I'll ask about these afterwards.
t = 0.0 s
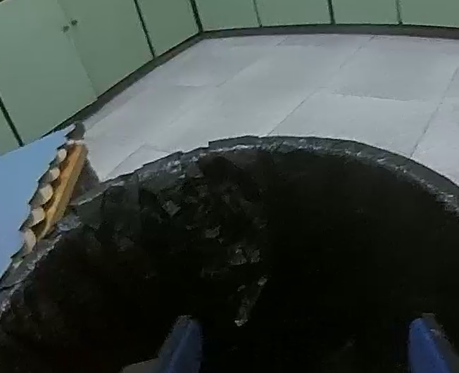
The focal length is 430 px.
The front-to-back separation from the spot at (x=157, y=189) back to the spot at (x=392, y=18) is 152.1 cm.
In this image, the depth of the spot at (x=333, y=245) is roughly 29.3 cm.
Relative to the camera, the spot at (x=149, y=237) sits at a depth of 32.7 cm.
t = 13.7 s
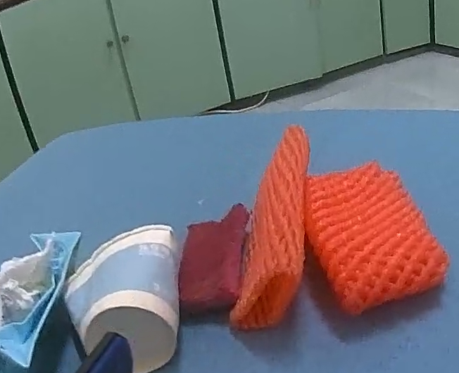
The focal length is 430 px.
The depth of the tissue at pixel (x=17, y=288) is 23.5 cm.
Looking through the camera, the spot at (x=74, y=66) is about 152.7 cm away.
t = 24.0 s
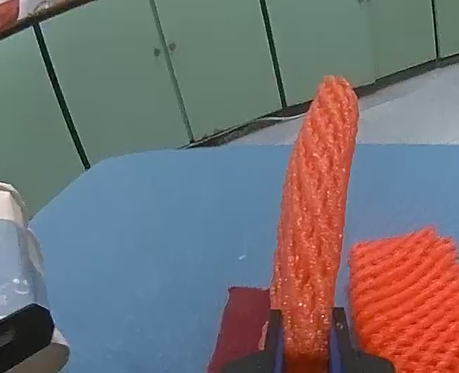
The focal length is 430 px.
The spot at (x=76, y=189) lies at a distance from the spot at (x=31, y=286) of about 38.5 cm.
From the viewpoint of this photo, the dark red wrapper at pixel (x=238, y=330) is 24.2 cm away.
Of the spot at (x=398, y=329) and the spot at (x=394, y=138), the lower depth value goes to the spot at (x=398, y=329).
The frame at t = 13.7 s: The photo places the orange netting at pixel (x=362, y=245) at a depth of 21.4 cm.
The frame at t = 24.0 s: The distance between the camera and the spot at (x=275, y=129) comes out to 180.9 cm.
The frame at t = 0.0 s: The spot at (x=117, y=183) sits 32.4 cm from the camera.
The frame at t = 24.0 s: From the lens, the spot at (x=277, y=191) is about 39.0 cm away.
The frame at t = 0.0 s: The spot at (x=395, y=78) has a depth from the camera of 150.9 cm.
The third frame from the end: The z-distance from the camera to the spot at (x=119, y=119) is 194.9 cm.
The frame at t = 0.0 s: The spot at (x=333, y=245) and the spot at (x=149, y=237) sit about 13.8 cm from each other.
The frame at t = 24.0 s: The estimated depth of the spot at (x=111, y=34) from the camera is 148.4 cm.
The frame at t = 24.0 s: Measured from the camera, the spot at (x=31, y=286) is 16.9 cm away.
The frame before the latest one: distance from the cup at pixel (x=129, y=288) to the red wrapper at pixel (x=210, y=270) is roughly 6.0 cm
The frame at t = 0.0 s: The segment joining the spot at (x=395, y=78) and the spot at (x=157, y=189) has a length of 142.2 cm.
